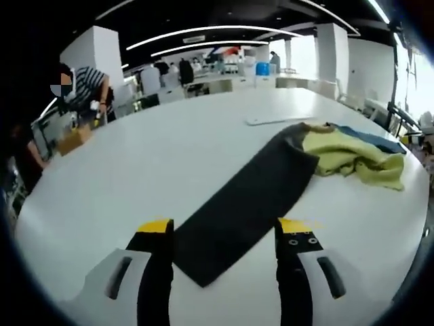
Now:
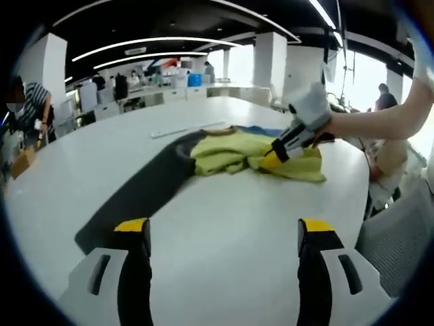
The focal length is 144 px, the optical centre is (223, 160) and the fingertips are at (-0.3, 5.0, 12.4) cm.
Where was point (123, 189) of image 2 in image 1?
[238, 180]
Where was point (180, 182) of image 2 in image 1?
[307, 180]
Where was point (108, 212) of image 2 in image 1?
[222, 204]
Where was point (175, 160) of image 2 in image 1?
[295, 155]
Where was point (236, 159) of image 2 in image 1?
[349, 161]
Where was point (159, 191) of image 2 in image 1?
[283, 188]
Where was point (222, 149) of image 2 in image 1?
[340, 148]
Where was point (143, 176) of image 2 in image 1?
[257, 168]
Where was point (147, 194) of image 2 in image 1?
[270, 191]
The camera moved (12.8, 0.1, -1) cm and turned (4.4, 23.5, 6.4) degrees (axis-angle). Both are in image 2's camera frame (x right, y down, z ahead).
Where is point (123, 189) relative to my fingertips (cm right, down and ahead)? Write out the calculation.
Match in image 1: (238, 180)
Lens distortion: too large to triangulate
Estimated depth: about 23.6 cm
Right of the camera: about -20.1 cm
Down from the camera: about 5.8 cm
Offset = (right, down, depth) - fingertips = (-20.1, 5.8, 23.6) - (-0.3, 5.0, 12.4) = (-19.8, 0.8, 11.2) cm
Would closing now pinch that exact spot? no
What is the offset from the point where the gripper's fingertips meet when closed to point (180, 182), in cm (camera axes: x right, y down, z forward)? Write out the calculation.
Match in image 1: (307, 180)
Lens distortion: too large to triangulate
Estimated depth: about 26.5 cm
Right of the camera: about -8.3 cm
Down from the camera: about 4.1 cm
Offset = (right, down, depth) - fingertips = (-8.3, 4.1, 26.5) - (-0.3, 5.0, 12.4) = (-8.0, -0.9, 14.1) cm
Would closing now pinch that exact spot? no
